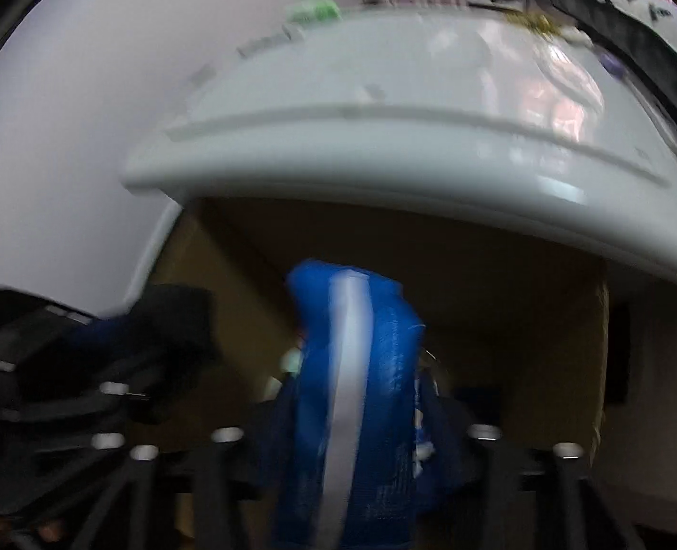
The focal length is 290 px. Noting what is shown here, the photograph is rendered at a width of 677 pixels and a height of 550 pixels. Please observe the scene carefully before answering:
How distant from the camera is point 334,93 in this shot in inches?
8.78

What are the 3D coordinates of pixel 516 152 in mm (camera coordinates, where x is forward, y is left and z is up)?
(146, -107, 79)

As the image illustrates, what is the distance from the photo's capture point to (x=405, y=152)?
0.537 ft

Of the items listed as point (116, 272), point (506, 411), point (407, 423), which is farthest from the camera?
point (116, 272)

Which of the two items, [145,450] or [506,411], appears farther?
[506,411]

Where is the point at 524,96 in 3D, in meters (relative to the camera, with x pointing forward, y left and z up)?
(0.174, -0.149, 0.156)

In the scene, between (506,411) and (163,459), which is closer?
(163,459)

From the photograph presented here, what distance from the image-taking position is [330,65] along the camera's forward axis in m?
0.264

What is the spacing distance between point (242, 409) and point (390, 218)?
13.59 inches

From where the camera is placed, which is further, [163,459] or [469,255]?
[469,255]

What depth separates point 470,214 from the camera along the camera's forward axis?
16.0cm

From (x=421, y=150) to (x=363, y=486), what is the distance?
0.174 meters

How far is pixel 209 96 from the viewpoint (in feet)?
1.037

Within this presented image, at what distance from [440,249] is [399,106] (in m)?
0.129

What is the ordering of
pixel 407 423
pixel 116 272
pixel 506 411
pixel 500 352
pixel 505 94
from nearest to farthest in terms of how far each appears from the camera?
pixel 407 423 < pixel 505 94 < pixel 506 411 < pixel 500 352 < pixel 116 272

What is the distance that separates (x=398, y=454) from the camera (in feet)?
0.285

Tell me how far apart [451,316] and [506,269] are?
166mm

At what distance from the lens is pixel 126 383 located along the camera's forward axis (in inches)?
3.79

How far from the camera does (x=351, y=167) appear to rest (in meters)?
0.174

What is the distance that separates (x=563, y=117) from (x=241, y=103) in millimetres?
305

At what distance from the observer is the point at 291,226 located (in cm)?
30.3

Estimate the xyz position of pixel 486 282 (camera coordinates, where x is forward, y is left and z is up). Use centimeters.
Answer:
(27.1, -14.9, -0.5)

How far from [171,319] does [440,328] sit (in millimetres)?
390
